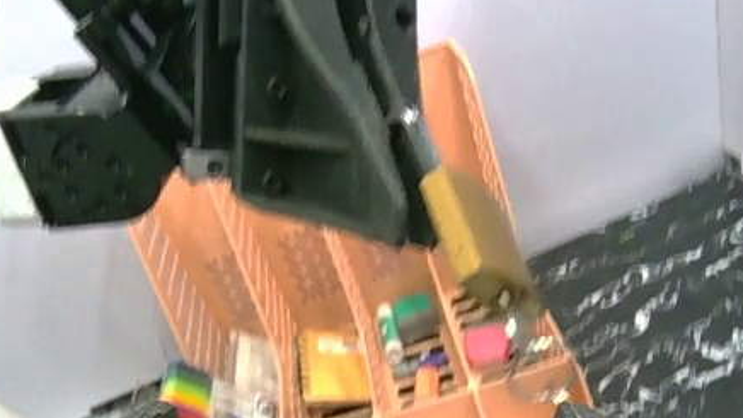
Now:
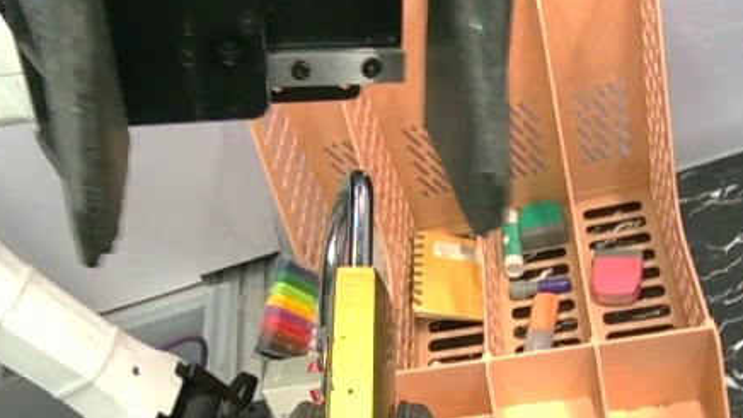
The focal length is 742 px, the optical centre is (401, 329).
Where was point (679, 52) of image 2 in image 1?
[509, 157]
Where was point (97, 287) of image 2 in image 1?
out of view
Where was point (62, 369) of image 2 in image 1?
out of view
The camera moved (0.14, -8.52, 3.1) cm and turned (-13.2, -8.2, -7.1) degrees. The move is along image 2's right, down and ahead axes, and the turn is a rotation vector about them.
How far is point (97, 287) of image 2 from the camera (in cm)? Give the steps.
Match in image 1: out of view, so can't triangulate
Estimated depth ≈ 85.4 cm
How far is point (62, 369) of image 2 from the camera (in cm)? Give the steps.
Match in image 1: out of view, so can't triangulate
Estimated depth ≈ 47.8 cm
